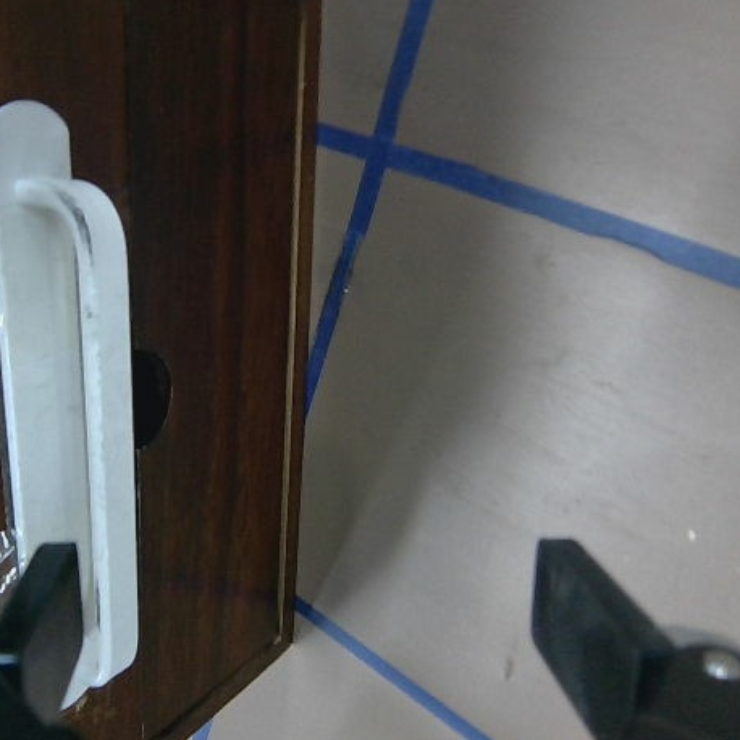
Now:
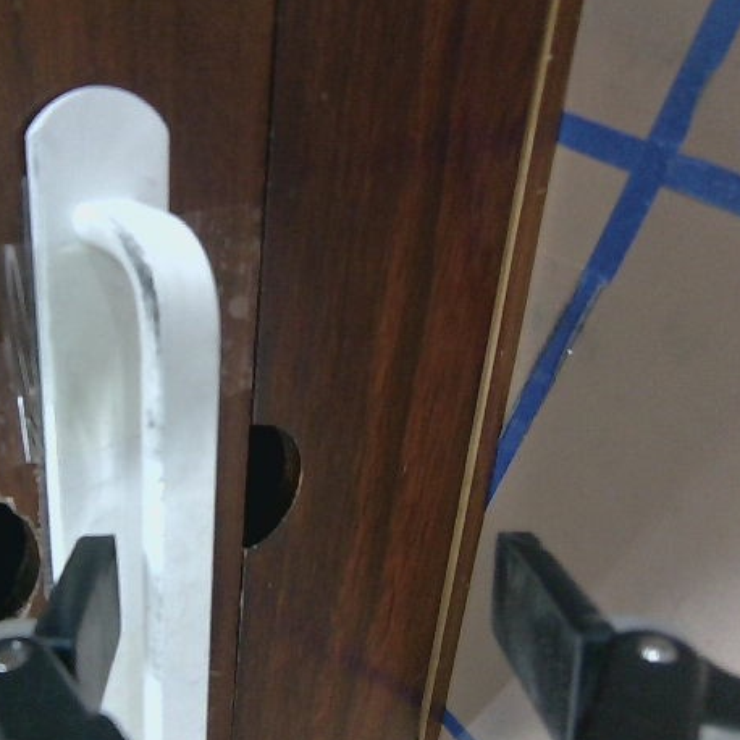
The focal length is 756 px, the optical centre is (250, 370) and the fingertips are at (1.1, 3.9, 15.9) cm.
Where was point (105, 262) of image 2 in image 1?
[37, 218]
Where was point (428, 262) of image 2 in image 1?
[242, 229]
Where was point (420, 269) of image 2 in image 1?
[237, 234]
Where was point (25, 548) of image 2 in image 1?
out of view
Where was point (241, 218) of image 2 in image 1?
[116, 194]
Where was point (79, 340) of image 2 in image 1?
[22, 275]
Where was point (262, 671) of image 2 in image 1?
[158, 555]
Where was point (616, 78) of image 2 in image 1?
[347, 98]
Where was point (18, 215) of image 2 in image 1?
out of view
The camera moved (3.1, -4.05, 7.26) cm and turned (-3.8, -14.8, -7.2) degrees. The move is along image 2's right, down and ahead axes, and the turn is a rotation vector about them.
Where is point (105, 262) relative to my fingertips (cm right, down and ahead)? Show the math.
Match in image 1: (37, 218)
Lens distortion: small
Without the rotation = (37, 218) rotated by (3.8, 14.8, 7.2) degrees = (259, 158)
Parallax in x = 259 − 105 = 154 px
Pixels from centre = 259 − 250 = 9 px
Depth = (focal length × move right − pixels from centre × move ahead) ÷ parallax = (756 × 3.1 − 9 × 7.26) ÷ 154 = (2343.6 − 65.34) ÷ 154 = 2278.26 ÷ 154 = 14.8 cm
Right of the camera = (x − centre x) × depth ÷ focal length = (105 − 250) × 14.8 ÷ 756 = -2.8 cm
Down from the camera = (y − centre y) × depth ÷ focal length = (262 − 370) × 14.8 ÷ 756 = -2.1 cm
Offset = (right, down, depth) − fingertips = (-2.8, -2.1, 14.8) − (1.1, 3.9, 15.9) = (-3.9, -6.0, -1.1) cm
Between the fingers? no
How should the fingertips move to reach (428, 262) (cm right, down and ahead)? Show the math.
Match in image 1: (242, 229)
Lens distortion: small
Without the rotation = (242, 229) rotated by (3.8, 14.8, 7.2) degrees = (464, 183)
Parallax in y = 183 − 262 = -79 px
Pixels from centre = 183 − 370 = -187 px
Depth = (focal length × move down − pixels from centre × move ahead) ÷ parallax = (756 × (-4.05) − (-187) × 7.26) ÷ (-79) = (-3061.8 − (-1357.62)) ÷ (-79) = -1704.18 ÷ (-79) = 21.6 cm
Right of the camera = (x − centre x) × depth ÷ focal length = (428 − 250) × 21.6 ÷ 756 = 5.1 cm
Down from the camera = (y − centre y) × depth ÷ focal length = (262 − 370) × 21.6 ÷ 756 = -3.1 cm
Offset = (right, down, depth) − fingertips = (5.1, -3.1, 21.6) − (1.1, 3.9, 15.9) = (4.0, -7.0, 5.7) cm
Between the fingers? no
